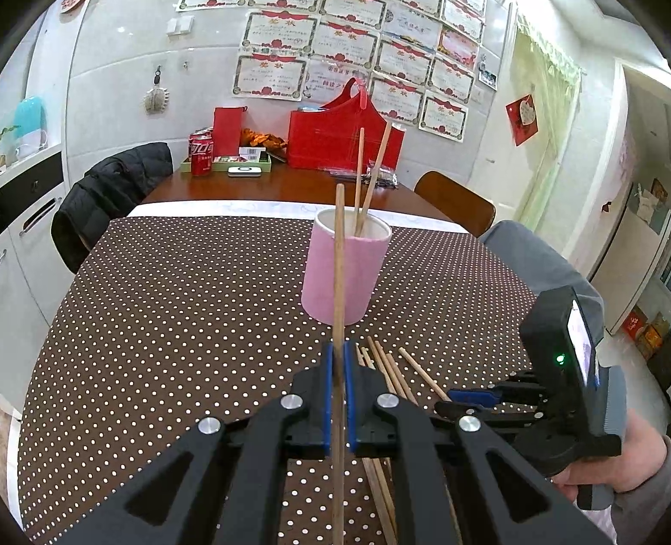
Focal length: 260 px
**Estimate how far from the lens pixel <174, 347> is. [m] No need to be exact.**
0.22 m.

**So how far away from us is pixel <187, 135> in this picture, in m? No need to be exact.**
0.83 m.

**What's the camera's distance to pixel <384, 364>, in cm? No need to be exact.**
26 cm.

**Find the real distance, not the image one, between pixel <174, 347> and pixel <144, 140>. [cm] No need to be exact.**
104 cm.

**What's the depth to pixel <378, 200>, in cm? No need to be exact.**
72 cm.

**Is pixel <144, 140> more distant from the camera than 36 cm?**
Yes.

